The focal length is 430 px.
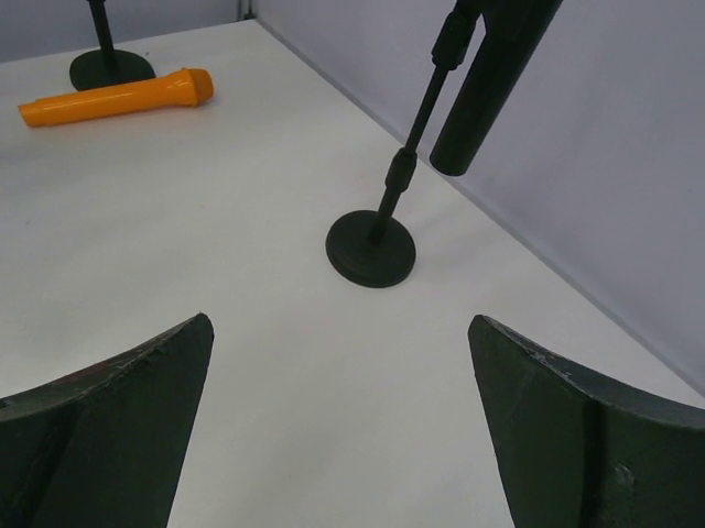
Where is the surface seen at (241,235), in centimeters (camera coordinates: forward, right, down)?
(49.7, -12.7, -3.7)

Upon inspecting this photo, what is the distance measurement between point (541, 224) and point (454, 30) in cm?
35.8

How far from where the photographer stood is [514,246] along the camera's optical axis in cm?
58.3

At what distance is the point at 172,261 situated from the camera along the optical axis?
45.9 centimetres

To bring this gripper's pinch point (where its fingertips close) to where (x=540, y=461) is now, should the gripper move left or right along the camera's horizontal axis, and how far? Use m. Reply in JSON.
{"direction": "right", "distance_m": 0.046}

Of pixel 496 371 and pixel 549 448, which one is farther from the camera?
pixel 496 371

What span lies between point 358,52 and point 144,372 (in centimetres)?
70.7

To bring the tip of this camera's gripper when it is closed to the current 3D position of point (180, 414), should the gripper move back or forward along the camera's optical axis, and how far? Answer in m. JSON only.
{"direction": "back", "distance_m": 0.030}

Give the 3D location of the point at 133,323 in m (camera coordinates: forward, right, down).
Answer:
(0.409, -0.208, 0.054)

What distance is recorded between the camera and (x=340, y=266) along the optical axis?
492 millimetres

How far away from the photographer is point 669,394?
0.492m

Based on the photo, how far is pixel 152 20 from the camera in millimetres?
747

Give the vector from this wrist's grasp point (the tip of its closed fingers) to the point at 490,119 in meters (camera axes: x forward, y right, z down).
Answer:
(0.181, 0.110, -0.134)

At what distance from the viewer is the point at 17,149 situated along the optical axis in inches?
19.80

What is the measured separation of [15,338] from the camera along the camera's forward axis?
1.240ft

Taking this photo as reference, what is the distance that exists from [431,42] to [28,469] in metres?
0.652

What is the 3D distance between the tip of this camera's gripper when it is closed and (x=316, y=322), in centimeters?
30.6

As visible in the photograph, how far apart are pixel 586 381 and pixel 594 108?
1.633 ft

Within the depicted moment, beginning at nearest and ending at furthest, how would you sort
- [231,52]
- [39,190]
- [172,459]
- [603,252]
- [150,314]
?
[172,459], [150,314], [39,190], [603,252], [231,52]

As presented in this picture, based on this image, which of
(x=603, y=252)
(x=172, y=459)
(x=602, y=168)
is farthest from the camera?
(x=603, y=252)

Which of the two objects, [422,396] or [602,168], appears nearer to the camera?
[422,396]

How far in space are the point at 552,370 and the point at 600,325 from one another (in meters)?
0.513

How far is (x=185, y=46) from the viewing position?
700 mm

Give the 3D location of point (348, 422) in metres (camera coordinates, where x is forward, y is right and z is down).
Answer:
(0.397, -0.003, 0.143)

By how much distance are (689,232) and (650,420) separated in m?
0.522

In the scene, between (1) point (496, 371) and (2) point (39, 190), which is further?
(2) point (39, 190)

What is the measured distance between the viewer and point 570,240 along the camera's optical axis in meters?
0.575
